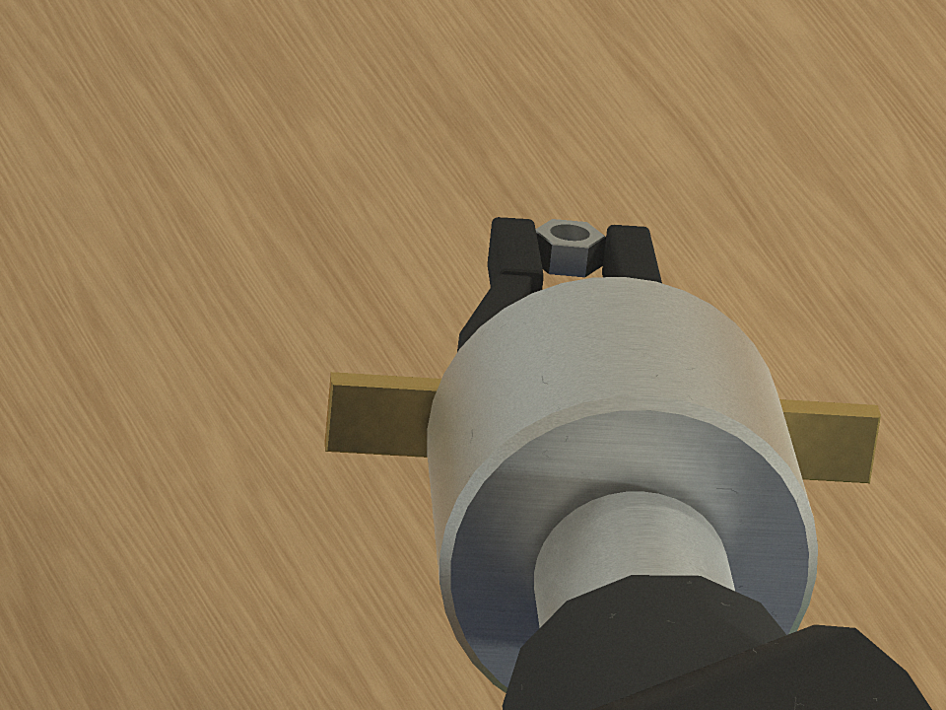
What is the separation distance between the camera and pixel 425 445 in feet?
2.785

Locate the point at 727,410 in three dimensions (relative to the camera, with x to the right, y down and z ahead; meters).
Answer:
(0.054, 0.012, 0.783)

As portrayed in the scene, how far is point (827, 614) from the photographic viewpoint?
94.98 inches

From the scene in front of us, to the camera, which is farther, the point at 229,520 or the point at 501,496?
the point at 229,520

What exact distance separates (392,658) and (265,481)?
16.1cm

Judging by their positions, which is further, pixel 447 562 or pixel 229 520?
pixel 229 520

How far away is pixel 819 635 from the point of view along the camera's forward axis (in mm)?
687

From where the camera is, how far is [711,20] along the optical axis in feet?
9.002

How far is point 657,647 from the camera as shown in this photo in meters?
0.704

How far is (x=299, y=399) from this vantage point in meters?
2.490

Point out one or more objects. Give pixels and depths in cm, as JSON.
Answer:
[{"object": "nut", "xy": [571, 248], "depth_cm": 93.5}]

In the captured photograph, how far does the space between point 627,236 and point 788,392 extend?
1602 millimetres

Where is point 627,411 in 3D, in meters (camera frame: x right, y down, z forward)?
(0.032, 0.012, 0.776)

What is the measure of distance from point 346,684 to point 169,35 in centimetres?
57.6

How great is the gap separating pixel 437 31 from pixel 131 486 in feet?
1.548

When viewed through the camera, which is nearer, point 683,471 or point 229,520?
point 683,471

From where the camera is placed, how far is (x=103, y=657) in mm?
2349

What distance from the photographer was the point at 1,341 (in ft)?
8.210
